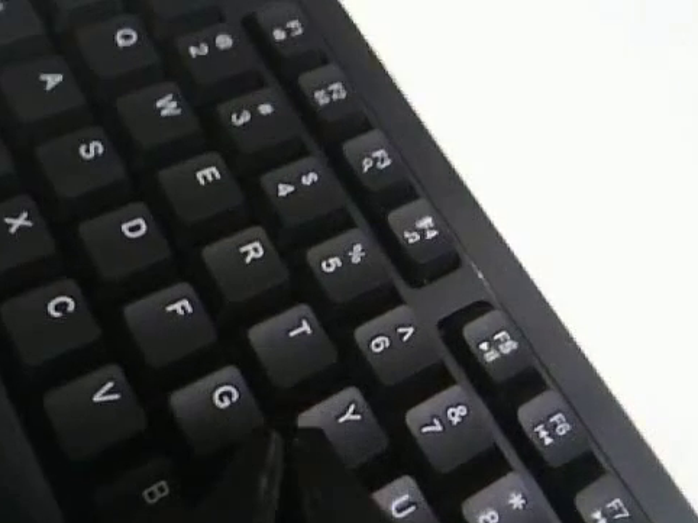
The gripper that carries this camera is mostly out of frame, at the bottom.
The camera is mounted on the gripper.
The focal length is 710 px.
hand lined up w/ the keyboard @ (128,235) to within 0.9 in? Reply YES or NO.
NO.
